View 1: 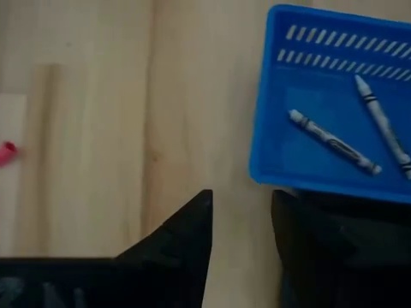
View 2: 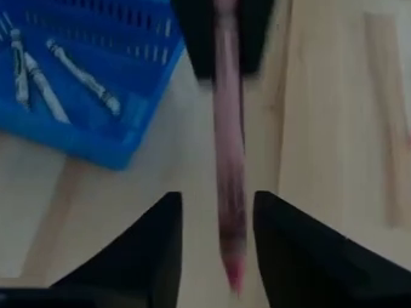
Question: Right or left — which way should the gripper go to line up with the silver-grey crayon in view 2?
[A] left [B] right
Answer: A

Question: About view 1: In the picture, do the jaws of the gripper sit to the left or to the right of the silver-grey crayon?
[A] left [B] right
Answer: A

